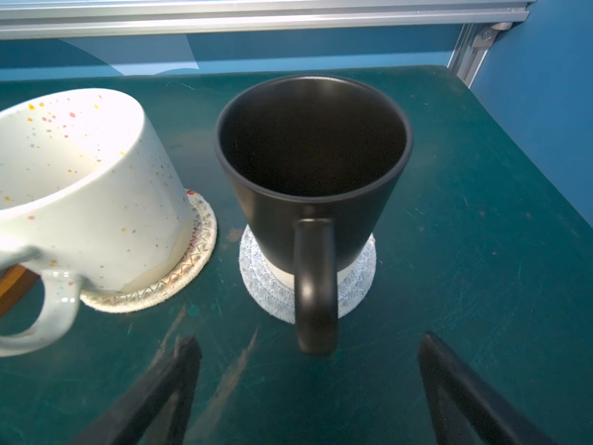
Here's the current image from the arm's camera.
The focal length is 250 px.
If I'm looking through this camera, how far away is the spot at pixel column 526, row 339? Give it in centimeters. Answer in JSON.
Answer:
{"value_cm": 16.1}
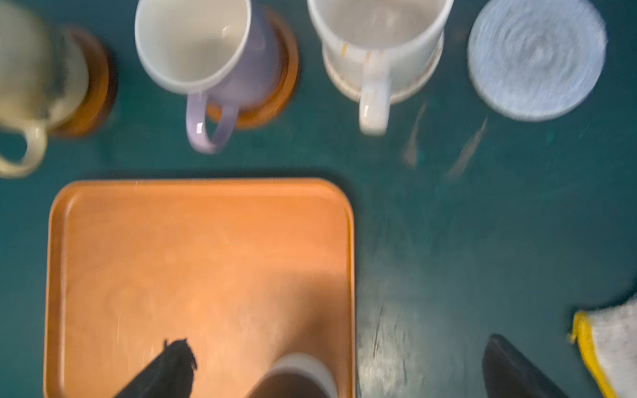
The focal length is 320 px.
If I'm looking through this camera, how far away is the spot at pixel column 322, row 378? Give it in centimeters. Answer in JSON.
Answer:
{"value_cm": 27.2}
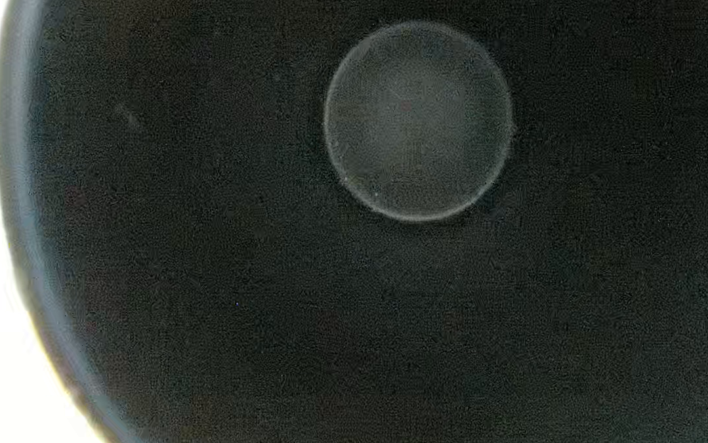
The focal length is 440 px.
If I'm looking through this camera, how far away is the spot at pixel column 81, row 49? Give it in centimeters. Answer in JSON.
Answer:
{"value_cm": 5.2}
